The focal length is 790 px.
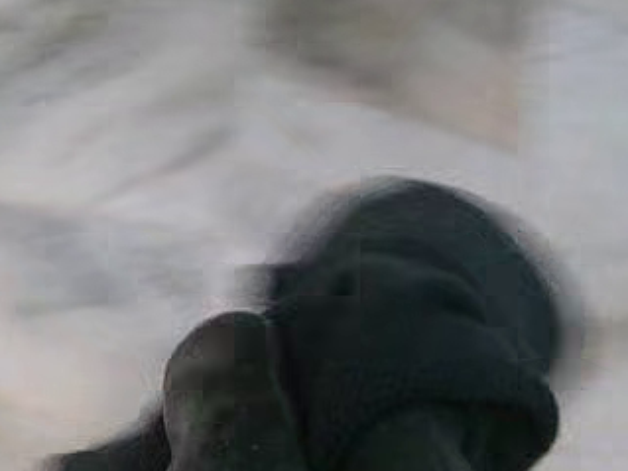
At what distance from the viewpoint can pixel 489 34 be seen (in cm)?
97.3

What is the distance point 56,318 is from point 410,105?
0.446 m

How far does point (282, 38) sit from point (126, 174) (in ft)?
0.807

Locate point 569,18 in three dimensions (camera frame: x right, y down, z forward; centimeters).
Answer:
(29.5, -24.8, 99.7)

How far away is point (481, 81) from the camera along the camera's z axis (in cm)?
93.8

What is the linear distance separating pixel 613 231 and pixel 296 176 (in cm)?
34.0

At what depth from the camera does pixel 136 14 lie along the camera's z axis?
3.120 ft

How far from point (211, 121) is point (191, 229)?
13.4 centimetres

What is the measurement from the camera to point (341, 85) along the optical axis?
0.919 m

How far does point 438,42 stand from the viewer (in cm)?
95.9

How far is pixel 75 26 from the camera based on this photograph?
3.073 feet

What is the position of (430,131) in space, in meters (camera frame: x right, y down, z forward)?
(0.123, -0.110, 0.899)

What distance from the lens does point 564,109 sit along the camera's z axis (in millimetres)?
933

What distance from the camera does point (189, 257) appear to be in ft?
2.656

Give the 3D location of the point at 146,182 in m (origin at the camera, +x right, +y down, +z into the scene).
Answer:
(-0.179, -0.055, 0.845)

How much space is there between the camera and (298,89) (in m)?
0.912
